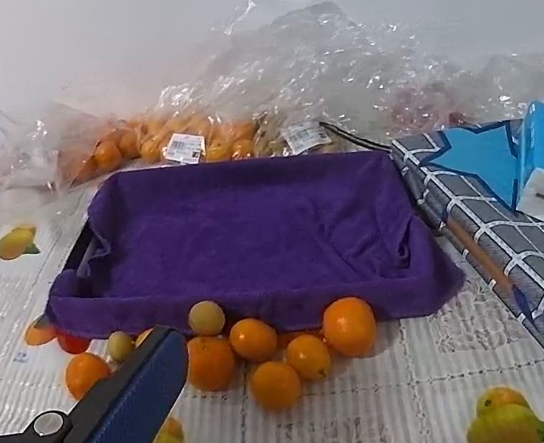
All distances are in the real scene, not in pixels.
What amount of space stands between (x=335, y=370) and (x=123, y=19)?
1.831 feet

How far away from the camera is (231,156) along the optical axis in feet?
1.823

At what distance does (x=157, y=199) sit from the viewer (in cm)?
50.5

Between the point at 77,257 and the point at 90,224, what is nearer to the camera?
the point at 77,257

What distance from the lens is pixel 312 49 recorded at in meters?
0.563

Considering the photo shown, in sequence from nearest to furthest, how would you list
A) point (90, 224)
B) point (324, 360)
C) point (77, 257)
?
1. point (324, 360)
2. point (77, 257)
3. point (90, 224)

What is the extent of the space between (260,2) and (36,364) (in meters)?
0.516

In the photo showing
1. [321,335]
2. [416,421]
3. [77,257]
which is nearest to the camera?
[416,421]

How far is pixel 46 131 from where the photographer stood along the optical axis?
1.520 feet

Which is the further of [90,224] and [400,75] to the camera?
[400,75]

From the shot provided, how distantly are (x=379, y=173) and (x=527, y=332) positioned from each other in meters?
0.232

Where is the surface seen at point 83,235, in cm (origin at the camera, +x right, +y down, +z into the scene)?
(-19.9, 1.6, 43.2)

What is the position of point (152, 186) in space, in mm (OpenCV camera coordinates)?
(-143, -40, 507)

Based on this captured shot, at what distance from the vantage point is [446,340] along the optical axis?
31.5 cm

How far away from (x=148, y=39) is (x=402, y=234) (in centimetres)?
47.0

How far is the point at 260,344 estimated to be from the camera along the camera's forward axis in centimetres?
31.7

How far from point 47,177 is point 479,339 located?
0.481 meters

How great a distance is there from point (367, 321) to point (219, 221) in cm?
21.8

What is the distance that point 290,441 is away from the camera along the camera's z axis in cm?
27.3

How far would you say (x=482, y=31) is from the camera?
0.546 metres

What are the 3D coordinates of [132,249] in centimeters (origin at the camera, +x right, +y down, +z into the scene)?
(-14.8, 2.9, 44.7)

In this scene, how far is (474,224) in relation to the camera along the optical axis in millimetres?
349
